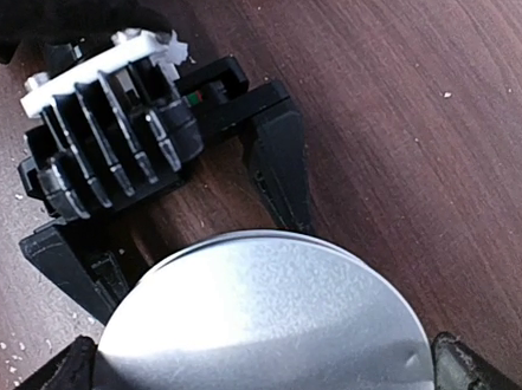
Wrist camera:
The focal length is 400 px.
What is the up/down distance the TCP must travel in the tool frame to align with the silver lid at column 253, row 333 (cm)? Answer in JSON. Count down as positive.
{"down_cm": -1.9}

